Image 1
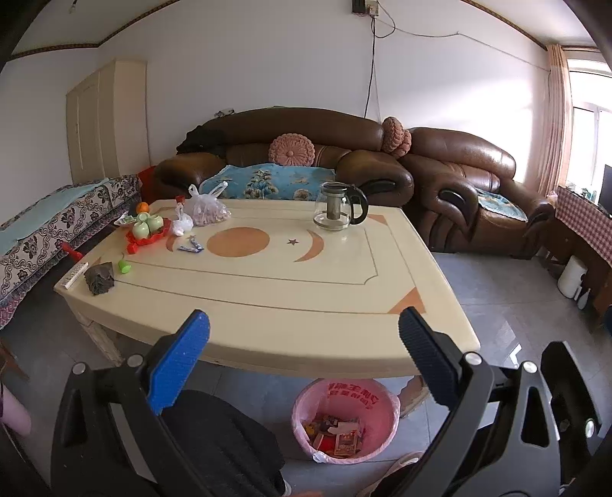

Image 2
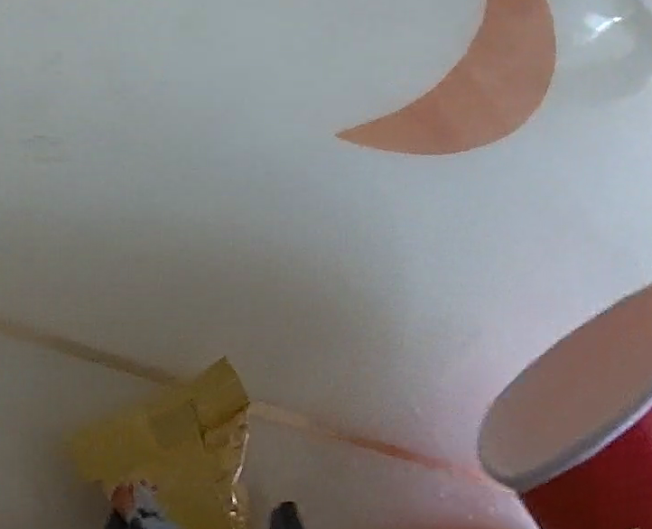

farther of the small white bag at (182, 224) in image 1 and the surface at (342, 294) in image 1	the small white bag at (182, 224) in image 1
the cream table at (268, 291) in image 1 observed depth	55cm
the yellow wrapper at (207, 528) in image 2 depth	9cm
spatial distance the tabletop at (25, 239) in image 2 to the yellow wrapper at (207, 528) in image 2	8cm
